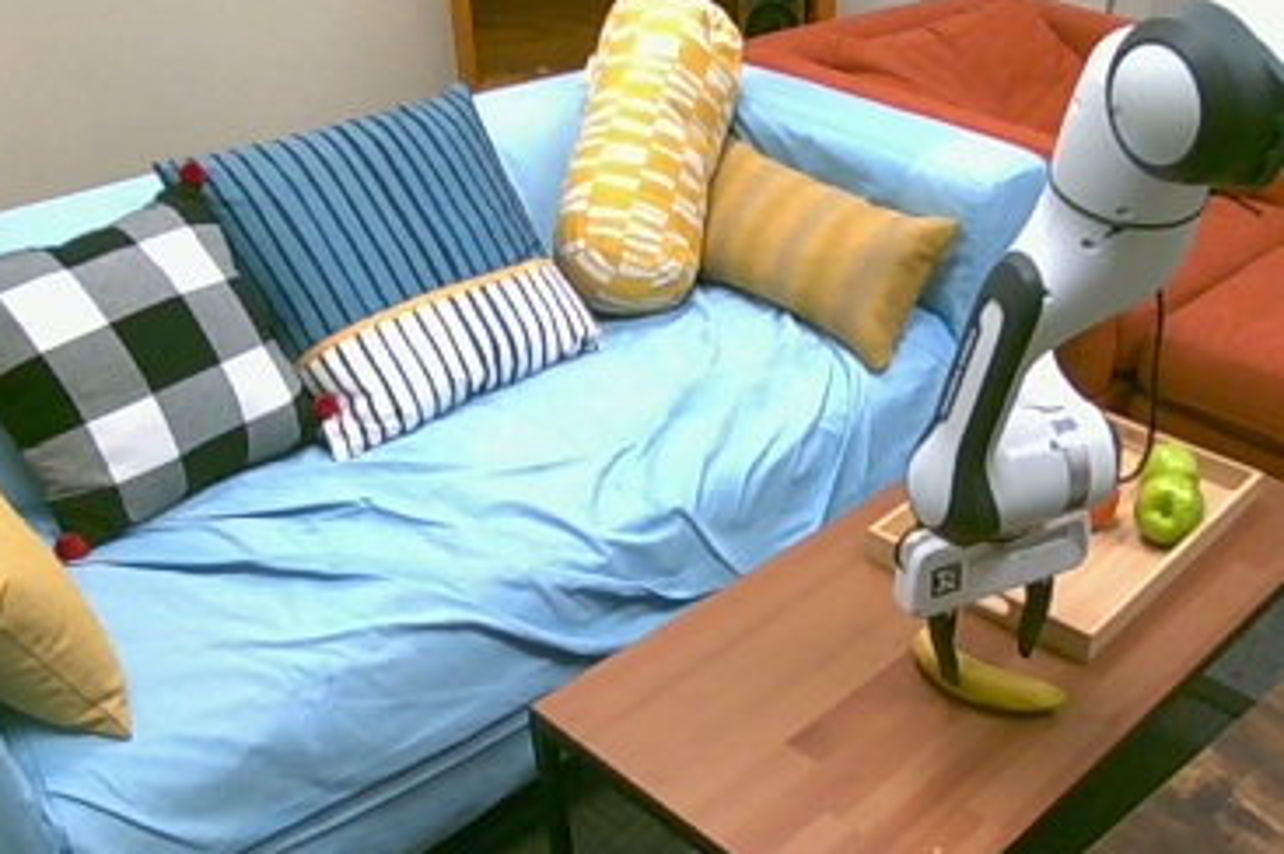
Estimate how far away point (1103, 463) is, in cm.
112.8
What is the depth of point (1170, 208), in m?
0.94
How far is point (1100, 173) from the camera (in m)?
0.94
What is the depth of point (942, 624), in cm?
129.9
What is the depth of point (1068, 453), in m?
1.11
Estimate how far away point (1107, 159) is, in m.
0.93
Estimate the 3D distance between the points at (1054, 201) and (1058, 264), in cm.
4.5
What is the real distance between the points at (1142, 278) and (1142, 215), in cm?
5.4
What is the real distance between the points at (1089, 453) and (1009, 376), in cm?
13.9
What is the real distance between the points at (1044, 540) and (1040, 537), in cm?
0.7
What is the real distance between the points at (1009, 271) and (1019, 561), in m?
0.37
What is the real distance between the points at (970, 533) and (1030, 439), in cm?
9.1
